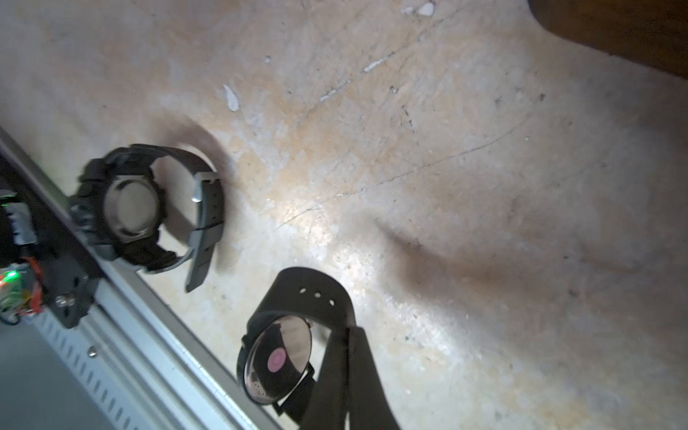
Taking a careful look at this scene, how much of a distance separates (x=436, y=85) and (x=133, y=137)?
0.211 m

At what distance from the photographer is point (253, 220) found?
158 mm

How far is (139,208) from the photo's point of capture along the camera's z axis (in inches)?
6.08

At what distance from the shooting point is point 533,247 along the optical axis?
113 millimetres

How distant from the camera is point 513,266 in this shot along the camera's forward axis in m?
0.116

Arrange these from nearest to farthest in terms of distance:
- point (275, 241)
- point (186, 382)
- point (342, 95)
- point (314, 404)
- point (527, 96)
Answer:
point (314, 404) → point (527, 96) → point (342, 95) → point (275, 241) → point (186, 382)

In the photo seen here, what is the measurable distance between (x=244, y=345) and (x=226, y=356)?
99mm

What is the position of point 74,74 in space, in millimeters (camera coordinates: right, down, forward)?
(-213, -103, 191)

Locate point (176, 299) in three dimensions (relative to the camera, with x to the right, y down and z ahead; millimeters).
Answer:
(-129, 61, 189)

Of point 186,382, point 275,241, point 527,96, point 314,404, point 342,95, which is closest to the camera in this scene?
point 314,404

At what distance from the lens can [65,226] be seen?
0.213 meters

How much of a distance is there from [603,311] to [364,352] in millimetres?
111

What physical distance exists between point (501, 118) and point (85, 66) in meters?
0.289

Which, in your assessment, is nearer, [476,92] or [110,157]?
[476,92]

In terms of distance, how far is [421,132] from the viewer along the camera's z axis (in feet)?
0.396

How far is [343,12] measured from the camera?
0.408 ft

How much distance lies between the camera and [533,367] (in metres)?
0.119

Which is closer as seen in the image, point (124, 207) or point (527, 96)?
point (527, 96)

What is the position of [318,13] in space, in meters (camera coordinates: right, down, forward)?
(-0.014, -0.100, 0.128)

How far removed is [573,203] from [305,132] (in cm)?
13.2

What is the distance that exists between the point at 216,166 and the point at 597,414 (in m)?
0.237

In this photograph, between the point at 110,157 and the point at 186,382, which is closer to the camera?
the point at 110,157

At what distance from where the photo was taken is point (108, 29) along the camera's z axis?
0.174 m
